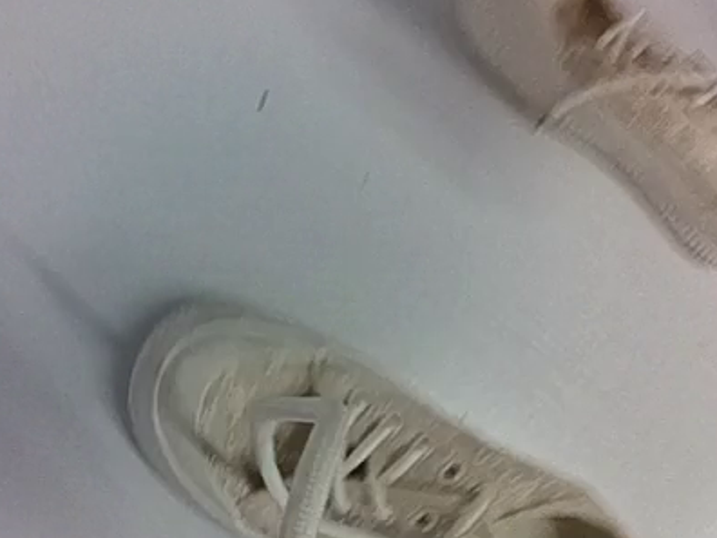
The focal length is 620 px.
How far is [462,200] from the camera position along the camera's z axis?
1.061 ft

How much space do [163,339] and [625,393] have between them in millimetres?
252

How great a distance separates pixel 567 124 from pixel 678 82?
0.227ft

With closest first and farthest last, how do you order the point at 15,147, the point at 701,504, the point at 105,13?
the point at 15,147 → the point at 105,13 → the point at 701,504

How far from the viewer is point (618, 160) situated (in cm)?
34.0

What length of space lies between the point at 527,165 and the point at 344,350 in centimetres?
14.6

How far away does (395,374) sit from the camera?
29.9cm

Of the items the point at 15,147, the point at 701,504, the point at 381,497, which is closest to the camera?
the point at 381,497

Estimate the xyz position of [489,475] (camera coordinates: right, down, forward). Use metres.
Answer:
(0.054, 0.082, 0.236)

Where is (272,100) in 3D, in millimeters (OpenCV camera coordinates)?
(-44, -87, 308)

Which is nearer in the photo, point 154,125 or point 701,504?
point 154,125

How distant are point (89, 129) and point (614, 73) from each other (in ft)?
0.897

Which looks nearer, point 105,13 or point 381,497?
point 381,497

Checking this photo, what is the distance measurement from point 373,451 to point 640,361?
18.7 cm

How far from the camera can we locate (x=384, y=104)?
0.322m

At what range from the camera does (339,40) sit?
1.059ft

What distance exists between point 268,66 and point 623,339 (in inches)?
9.82

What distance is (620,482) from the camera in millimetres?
320

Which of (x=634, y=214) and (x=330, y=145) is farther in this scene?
(x=634, y=214)

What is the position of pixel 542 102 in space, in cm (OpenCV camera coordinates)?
(10.4, -9.2, 32.7)

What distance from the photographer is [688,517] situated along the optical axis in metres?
0.328

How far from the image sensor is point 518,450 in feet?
1.011

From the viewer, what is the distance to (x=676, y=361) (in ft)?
1.119
